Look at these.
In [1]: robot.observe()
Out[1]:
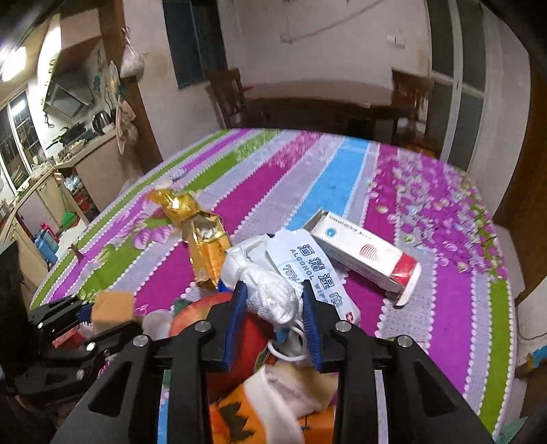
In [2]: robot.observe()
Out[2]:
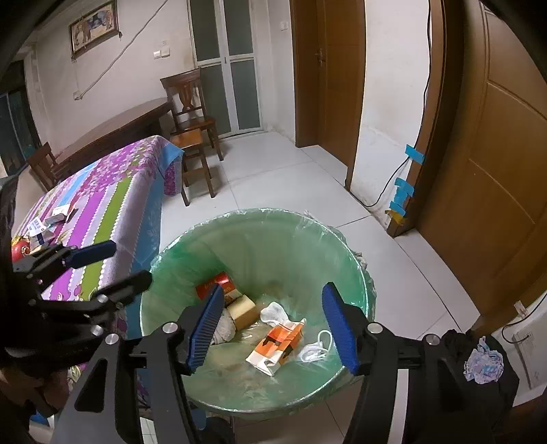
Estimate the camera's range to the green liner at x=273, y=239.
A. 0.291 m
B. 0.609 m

A

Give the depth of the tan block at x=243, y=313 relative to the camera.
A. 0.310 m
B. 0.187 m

A

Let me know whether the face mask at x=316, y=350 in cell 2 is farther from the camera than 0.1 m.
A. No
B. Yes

B

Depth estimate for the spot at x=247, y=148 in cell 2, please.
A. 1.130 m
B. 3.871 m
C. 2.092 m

C

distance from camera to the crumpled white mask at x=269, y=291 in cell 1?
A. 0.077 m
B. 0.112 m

B

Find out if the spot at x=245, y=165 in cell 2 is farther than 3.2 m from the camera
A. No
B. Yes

A

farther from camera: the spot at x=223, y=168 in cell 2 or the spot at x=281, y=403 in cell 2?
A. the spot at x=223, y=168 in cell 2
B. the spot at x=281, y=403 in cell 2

A

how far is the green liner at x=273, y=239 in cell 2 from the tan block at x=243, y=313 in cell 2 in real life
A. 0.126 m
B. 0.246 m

A

